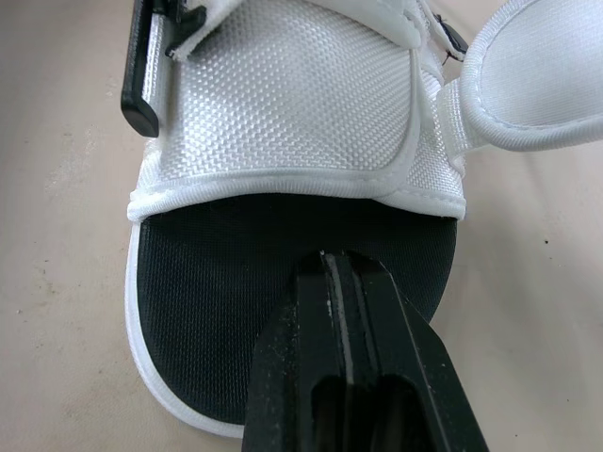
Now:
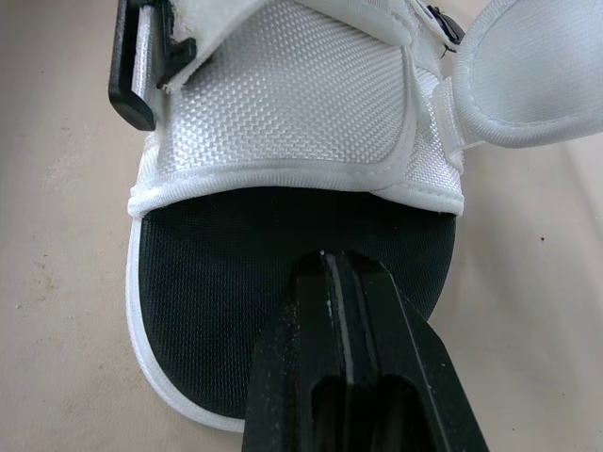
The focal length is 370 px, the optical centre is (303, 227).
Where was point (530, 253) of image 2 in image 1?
[534, 257]
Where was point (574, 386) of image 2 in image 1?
[578, 392]
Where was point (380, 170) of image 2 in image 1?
[382, 177]
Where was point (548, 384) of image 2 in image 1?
[552, 390]
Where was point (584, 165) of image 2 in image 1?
[590, 166]
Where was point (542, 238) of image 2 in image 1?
[546, 241]
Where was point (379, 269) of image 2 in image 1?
on the gripper
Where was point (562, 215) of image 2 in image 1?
[566, 217]
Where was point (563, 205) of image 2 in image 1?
[568, 208]
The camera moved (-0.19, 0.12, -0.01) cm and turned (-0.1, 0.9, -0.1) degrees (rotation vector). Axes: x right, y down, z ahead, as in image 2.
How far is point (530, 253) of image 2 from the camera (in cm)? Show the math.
Match in image 1: (534, 257)
Lens distortion: small
With the camera's turn undone = (534, 257) rotated by (0.1, -0.9, 0.1) degrees = (526, 256)
Parallax in x = 526 − 530 = -4 px, too small to triangulate
Depth by eye ≈ 16.9 cm
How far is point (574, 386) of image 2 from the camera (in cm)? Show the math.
Match in image 1: (578, 392)
Lens distortion: small
With the camera's turn undone = (578, 392) rotated by (0.1, -0.9, 0.1) degrees = (569, 390)
Parallax in x = 569 − 574 = -5 px, too small to triangulate
Depth by eye ≈ 14.4 cm
